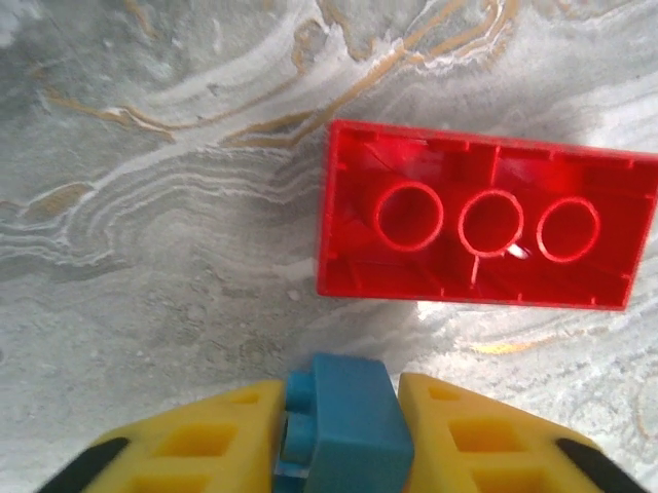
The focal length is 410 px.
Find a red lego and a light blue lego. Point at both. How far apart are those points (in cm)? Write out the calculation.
Red lego: pixel (439, 216), depth ≈ 7.3 cm
Light blue lego: pixel (345, 441), depth ≈ 6.9 cm
Difference across the image ≈ 4.2 cm
Depth difference = 7.3 − 6.9 = 0.4 cm
Straight-line distance = √(difference across the image² + depth difference²) = √(4.2² + 0.4²) = 4.2 cm
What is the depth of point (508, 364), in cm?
11.0
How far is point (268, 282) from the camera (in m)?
0.098
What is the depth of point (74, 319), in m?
0.096
